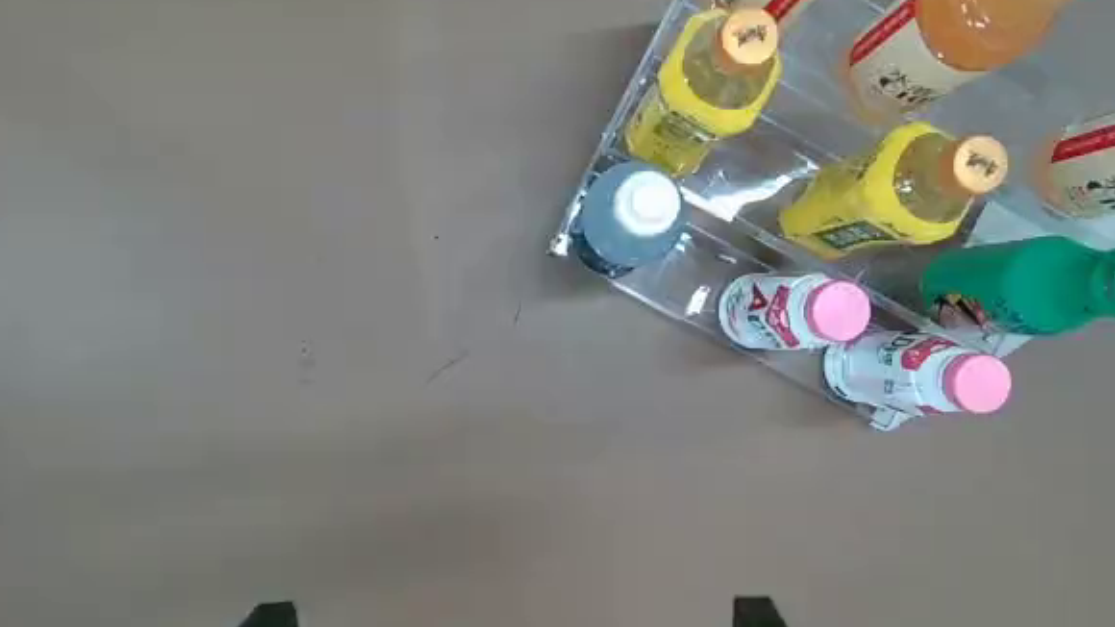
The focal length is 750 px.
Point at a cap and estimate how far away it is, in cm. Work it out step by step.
Position in the image: (977, 379)
Edges: (942, 383), (1010, 383)
Span in the image = 1010 - 942 = 68 px
Actual span: about 4.4 cm
Depth = focal length * actual span / span in the image = 750 * 4.4 / 68 = 48.5 cm
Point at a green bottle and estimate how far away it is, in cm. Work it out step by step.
Position in the image: (1037, 283)
Edges: (1048, 237), (1048, 333)
Span in the image = 333 - 237 = 96 px
Actual span: about 6.1 cm
Depth = focal length * actual span / span in the image = 750 * 6.1 / 96 = 47.7 cm
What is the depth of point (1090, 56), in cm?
68.6
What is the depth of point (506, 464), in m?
0.681
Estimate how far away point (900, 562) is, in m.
0.704
